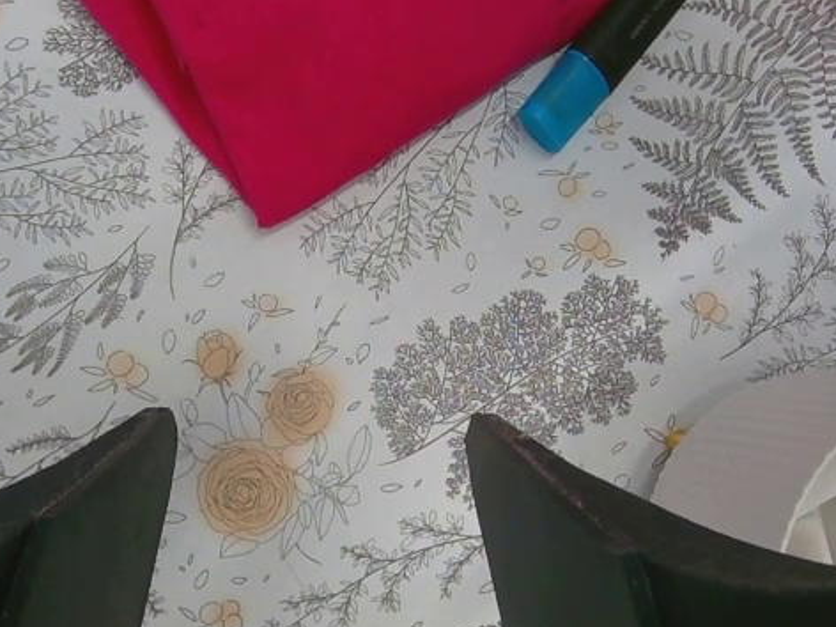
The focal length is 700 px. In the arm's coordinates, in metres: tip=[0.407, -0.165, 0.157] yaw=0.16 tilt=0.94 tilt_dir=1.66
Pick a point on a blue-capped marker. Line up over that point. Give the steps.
Blue-capped marker: at (610, 45)
Going straight down, the gripper lands at: (290, 406)
Gap right in the picture ≈ 0.126 m
Gap up in the picture ≈ 0.146 m
Picture right, in the arm's axes = (cos(yaw), sin(yaw)) = (cos(0.16), sin(0.16)) = (0.987, 0.159)
Picture up, in the arm's axes = (-sin(yaw), cos(yaw)) = (-0.159, 0.987)
Move = gap right · picture right + gap up · picture up = 0.126 · (0.987, 0.159) + 0.146 · (-0.159, 0.987) = (0.101, 0.164) m
Target = tip + move = (0.407, -0.165) + (0.101, 0.164) = (0.508, -0.001) m
Distance to move = √(0.101² + 0.164²) = 0.193 m
Lined up before moving (within 0.02 m)? 0.193 ≥ 0.02, so no
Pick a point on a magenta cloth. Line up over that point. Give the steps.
Magenta cloth: at (307, 43)
Going straight down, the gripper lands at: (290, 406)
Gap right in the picture ≈ 0.004 m
Gap up in the picture ≈ 0.138 m
Picture right, in the arm's axes = (cos(yaw), sin(yaw)) = (cos(0.16), sin(0.16)) = (0.987, 0.159)
Picture up, in the arm's axes = (-sin(yaw), cos(yaw)) = (-0.159, 0.987)
Move = gap right · picture right + gap up · picture up = 0.004 · (0.987, 0.159) + 0.138 · (-0.159, 0.987) = (-0.018, 0.137) m
Target = tip + move = (0.407, -0.165) + (-0.018, 0.137) = (0.389, -0.028) m
Distance to move = √((-0.018)² + 0.137²) = 0.138 m
Lined up before moving (within 0.02 m)? 0.138 ≥ 0.02, so no
